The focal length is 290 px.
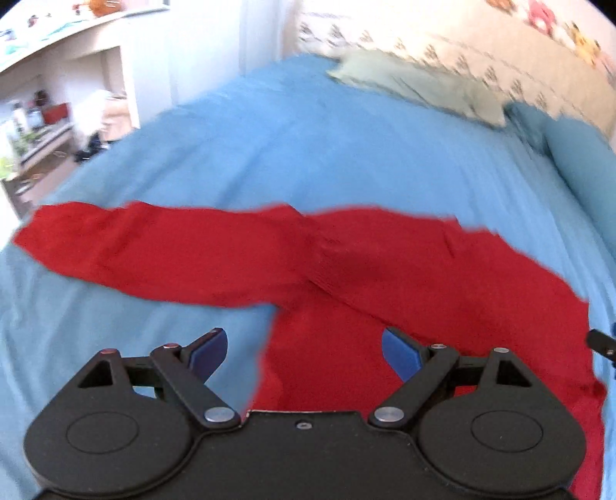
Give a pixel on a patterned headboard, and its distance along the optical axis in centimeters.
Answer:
(462, 42), 83.6 centimeters

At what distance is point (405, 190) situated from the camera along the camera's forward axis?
1.296 ft

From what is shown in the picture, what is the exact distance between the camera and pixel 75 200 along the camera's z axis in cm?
30.9

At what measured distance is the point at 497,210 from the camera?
1.321 feet

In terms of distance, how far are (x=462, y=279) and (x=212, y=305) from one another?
26.4 cm

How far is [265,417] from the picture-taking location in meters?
0.060

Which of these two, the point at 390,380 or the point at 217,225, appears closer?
the point at 390,380

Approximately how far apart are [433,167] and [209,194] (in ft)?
1.263

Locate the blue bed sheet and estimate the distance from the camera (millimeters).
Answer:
(308, 154), 434 millimeters

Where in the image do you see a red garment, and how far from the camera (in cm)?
(347,269), 28.4 cm

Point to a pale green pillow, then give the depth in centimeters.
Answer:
(416, 85), 77.5 centimeters

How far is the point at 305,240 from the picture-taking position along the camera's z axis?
30.1 centimetres

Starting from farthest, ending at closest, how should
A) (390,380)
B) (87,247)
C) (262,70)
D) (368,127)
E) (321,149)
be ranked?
(262,70)
(368,127)
(321,149)
(87,247)
(390,380)

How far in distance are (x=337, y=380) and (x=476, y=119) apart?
3.187 feet

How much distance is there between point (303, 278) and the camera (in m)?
0.271

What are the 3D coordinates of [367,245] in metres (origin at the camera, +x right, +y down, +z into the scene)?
(0.067, -0.021, 0.310)

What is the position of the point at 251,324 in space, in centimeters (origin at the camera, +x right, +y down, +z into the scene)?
(-4.6, 5.1, 23.5)

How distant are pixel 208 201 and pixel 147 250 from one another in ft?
0.327

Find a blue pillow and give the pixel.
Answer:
(578,169)

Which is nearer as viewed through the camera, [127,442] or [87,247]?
[127,442]

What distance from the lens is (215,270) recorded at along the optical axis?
266mm

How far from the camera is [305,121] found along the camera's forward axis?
525 millimetres
